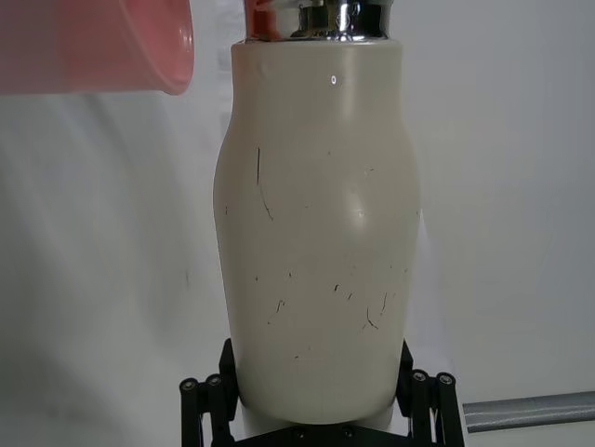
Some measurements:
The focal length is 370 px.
Prompt: Tell me the distance from the camera to the spot at <259, 67>.
Options: 14 millimeters | 93 millimeters | 50 millimeters | 27 millimeters
Response: 93 millimeters

Prompt: Tell me the distance from the camera to the thermos located at <316, 234>.
Options: 102 millimeters | 190 millimeters
Response: 102 millimeters

Prompt: Tell me the distance from the camera to the cup lid located at <94, 47>.
Options: 79 millimeters | 140 millimeters
Response: 79 millimeters

Prompt: Tell me the distance from the camera to the spot at <323, 376>.
Options: 67 millimeters | 36 millimeters | 19 millimeters | 125 millimeters
Response: 125 millimeters

